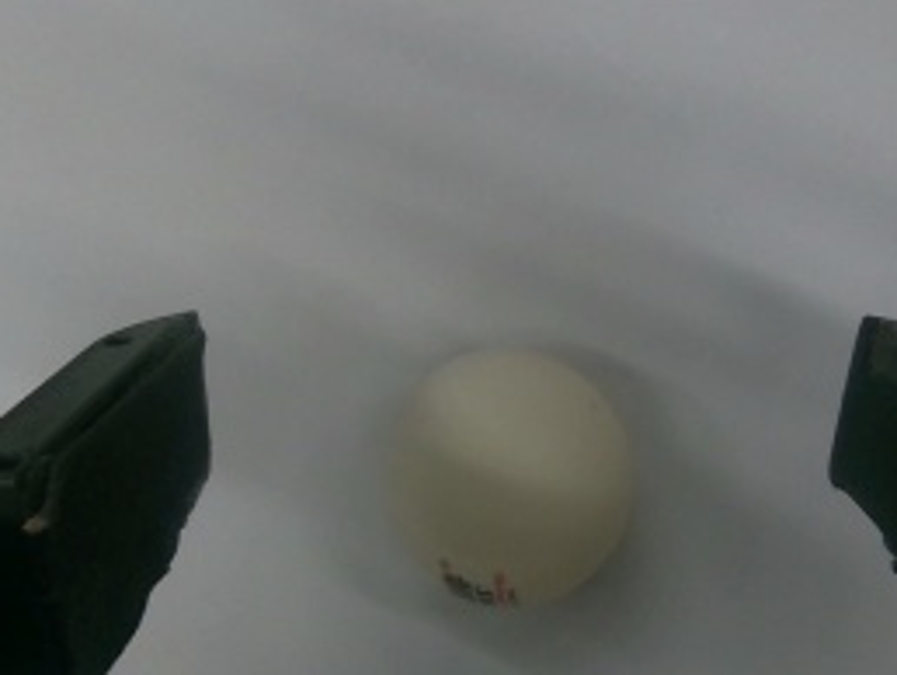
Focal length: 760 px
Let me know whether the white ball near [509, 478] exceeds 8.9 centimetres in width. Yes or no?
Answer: No.
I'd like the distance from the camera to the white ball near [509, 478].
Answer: 4.2 inches.
